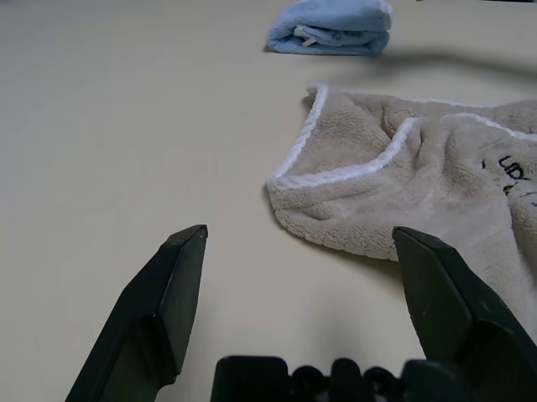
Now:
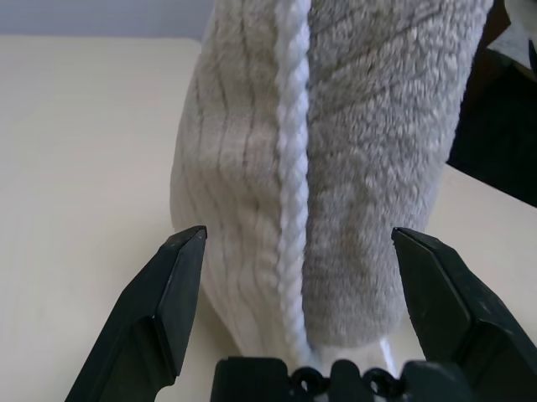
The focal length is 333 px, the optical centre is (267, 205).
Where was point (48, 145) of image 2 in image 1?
[29, 74]
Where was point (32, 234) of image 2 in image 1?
[48, 127]
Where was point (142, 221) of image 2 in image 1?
[140, 97]
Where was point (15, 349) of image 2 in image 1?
[73, 186]
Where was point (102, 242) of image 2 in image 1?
[112, 117]
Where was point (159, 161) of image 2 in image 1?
[136, 59]
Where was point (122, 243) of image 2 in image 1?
[129, 113]
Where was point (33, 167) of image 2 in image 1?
[25, 90]
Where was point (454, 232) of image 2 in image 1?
[434, 35]
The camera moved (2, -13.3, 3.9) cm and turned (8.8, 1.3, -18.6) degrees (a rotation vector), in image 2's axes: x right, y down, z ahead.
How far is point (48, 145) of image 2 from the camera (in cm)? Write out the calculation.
Same point in image 1: (29, 74)
Lens distortion: small
Corrected for the turn = (29, 74) rotated by (-8.8, -1.3, 18.6) degrees = (77, 62)
Parallax in y = 62 - 145 = -83 px
Pixels from centre = 62 - 205 = -143 px
Depth = (focal length · move down - pixels from centre · move ahead) / parallax = (333 · (-13.3) - (-143) · 3.9) / (-83) = (-4428.9 - (-557.7)) / (-83) = -3871.2 / (-83) = 46.6 cm
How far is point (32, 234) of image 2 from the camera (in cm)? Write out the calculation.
Same point in image 1: (48, 127)
Lens distortion: small
Corrected for the turn = (48, 127) rotated by (-8.8, -1.3, 18.6) degrees = (73, 113)
Parallax in y = 113 - 234 = -121 px
Pixels from centre = 113 - 205 = -92 px
Depth = (focal length · move down - pixels from centre · move ahead) / parallax = (333 · (-13.3) - (-92) · 3.9) / (-121) = (-4428.9 - (-358.8)) / (-121) = -4070.1 / (-121) = 33.6 cm
